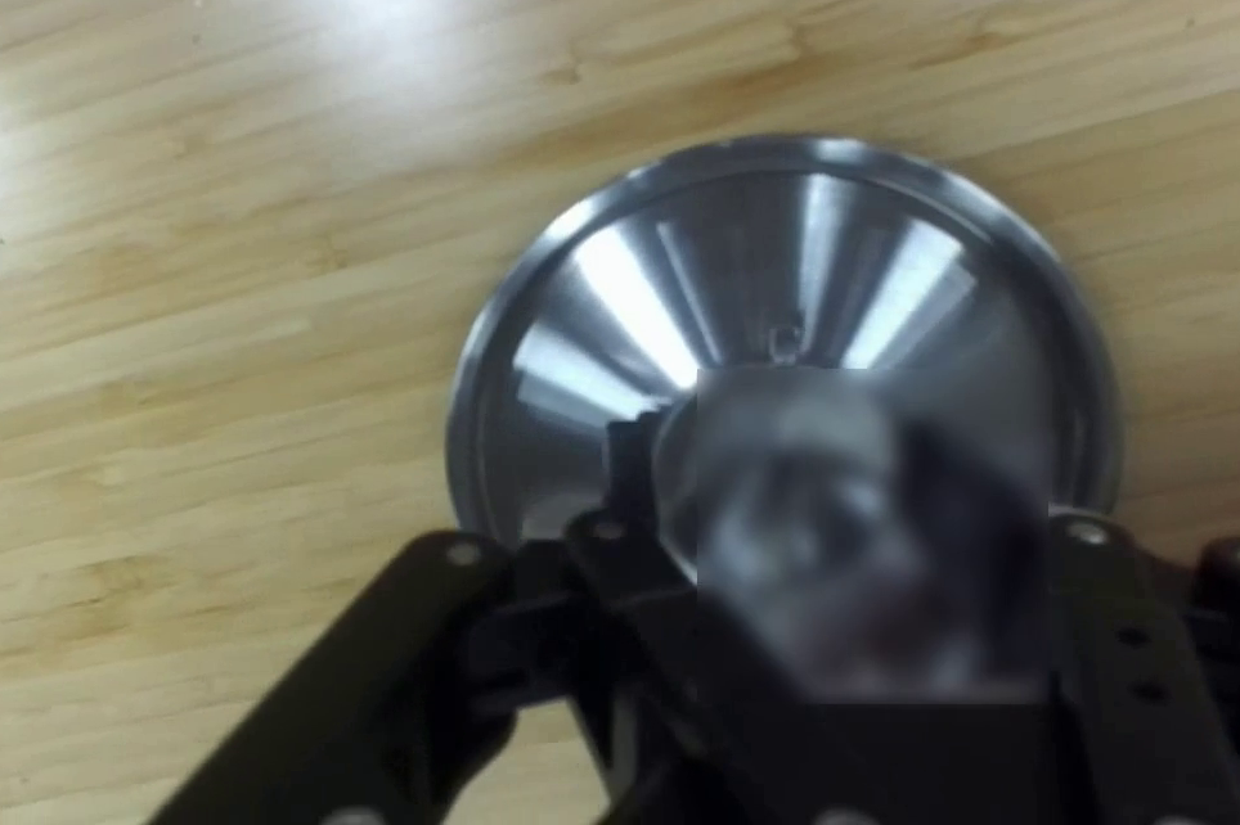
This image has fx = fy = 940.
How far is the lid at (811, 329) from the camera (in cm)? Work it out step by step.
Physical size ≈ 11.1 cm
Edges: (461, 351), (1087, 312)
Size in pixels = √((1087 - 461)² + (351 - 312)²) = 627 px
Depth = focal length · physical size / size in pixels = 940 · 11.1 / 627 = 16.6 cm
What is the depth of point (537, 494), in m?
0.178
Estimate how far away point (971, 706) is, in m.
0.095
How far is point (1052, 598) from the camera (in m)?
0.106
